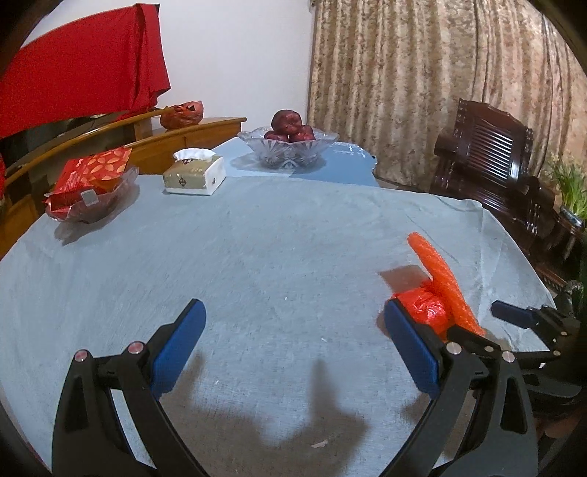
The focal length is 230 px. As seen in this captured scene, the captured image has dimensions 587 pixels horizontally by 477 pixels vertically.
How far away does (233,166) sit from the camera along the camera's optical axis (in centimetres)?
57.8

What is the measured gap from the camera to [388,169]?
6.615ft

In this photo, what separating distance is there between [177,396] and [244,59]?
204.9 centimetres

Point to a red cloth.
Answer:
[81,70]

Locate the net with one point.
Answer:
(440,279)

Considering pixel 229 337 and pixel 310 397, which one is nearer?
pixel 310 397

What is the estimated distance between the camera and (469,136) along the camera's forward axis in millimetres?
1205

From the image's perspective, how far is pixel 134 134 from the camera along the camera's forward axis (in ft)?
2.621

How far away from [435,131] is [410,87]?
465mm

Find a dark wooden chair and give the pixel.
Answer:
(488, 154)

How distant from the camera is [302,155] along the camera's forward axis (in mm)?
514

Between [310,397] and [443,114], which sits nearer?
[310,397]

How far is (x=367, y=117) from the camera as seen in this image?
1884mm

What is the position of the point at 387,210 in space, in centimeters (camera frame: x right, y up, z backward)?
(16.1, 5.3, -36.9)

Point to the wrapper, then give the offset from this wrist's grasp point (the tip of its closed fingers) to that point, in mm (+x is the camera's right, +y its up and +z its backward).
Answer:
(426, 308), offset (111, -22, -32)

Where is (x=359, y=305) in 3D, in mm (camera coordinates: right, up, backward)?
(64, -65, -215)

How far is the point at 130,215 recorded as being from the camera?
35.2 cm

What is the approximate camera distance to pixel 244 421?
121 millimetres

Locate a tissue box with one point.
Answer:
(194, 176)

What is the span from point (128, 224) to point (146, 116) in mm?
815

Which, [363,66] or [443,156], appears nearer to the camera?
[443,156]

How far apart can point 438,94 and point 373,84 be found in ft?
2.089
